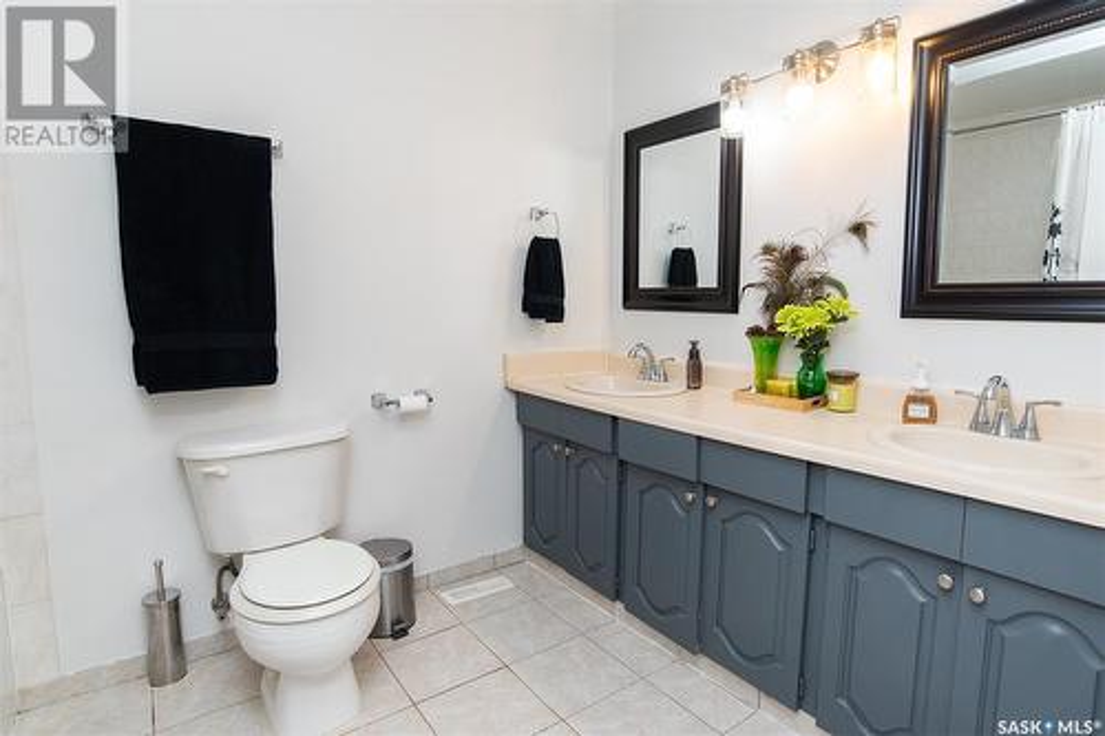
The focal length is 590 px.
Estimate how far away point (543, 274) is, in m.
2.402
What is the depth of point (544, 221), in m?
2.479
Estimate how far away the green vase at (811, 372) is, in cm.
185.2
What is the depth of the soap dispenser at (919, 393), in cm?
164.1
